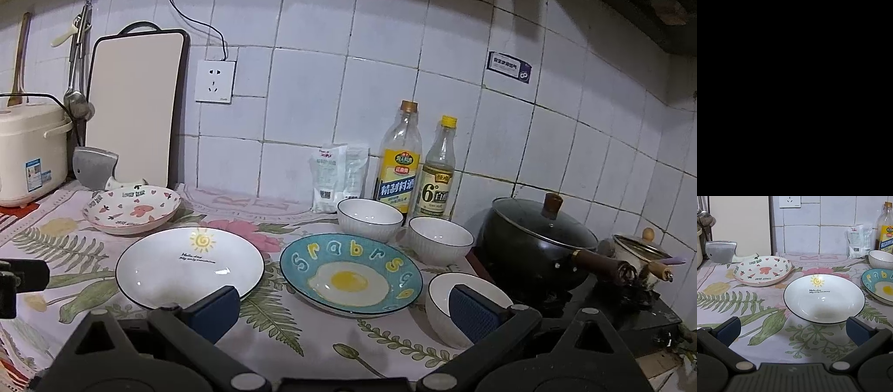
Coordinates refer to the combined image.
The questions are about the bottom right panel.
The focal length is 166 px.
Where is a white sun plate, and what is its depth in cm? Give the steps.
Location: (824, 295)
Edge pixels: (783, 294), (864, 304)
Size in pixels = √((864 − 783)² + (304 − 294)²) = 82 px
Actual size ≈ 20.2 cm
Depth = focal length × actual size ÷ size in pixels = 166 × 20.2 ÷ 82 = 40.9 cm
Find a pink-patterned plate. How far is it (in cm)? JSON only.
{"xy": [763, 270], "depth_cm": 58.3}
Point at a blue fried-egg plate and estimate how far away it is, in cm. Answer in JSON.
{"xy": [890, 287], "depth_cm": 45.9}
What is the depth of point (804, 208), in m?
0.627
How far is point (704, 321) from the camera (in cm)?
37.2
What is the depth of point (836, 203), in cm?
60.7
